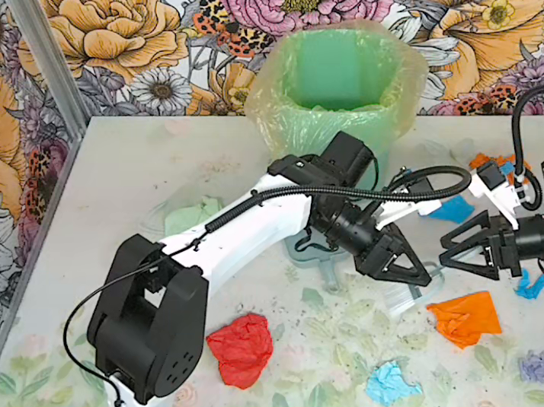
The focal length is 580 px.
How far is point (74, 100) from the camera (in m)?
1.177
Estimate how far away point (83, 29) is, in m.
1.086
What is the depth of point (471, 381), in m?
0.886
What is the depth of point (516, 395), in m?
0.875
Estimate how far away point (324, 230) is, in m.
0.752
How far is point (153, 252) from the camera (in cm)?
52.1
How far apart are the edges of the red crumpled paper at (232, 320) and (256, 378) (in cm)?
9.7
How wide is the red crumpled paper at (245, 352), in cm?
8.7
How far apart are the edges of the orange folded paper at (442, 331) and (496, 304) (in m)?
0.109
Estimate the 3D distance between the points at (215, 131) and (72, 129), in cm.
30.5
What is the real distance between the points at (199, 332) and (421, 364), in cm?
47.9
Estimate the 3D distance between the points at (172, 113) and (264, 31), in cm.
30.8
